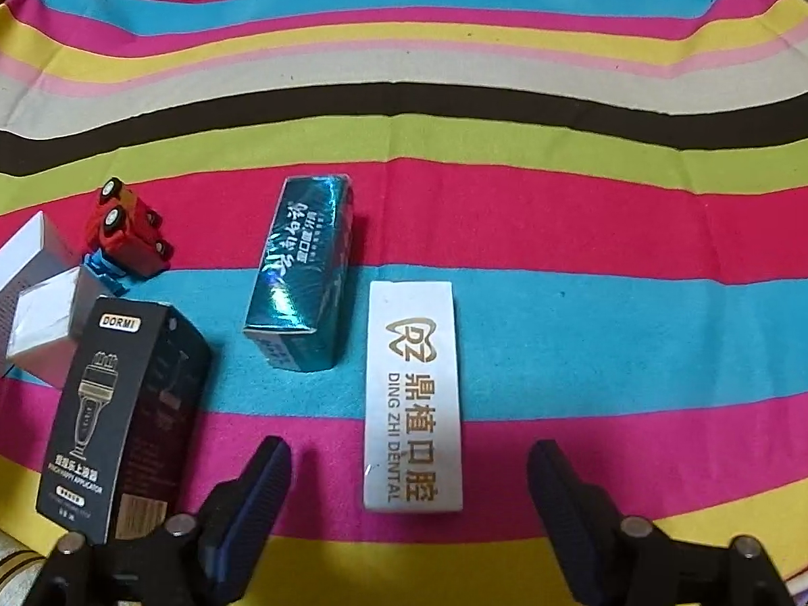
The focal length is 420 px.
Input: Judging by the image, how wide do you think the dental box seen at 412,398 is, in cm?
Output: 3.0 centimetres
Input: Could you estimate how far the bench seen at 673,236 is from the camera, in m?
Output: 0.182 metres
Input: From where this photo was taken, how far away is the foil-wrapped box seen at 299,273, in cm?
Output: 13.1 centimetres
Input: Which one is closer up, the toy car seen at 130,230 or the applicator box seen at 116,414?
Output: the applicator box
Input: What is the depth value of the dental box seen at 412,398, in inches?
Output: 5.1 inches
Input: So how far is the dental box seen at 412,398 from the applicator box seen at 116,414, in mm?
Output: 94 millimetres
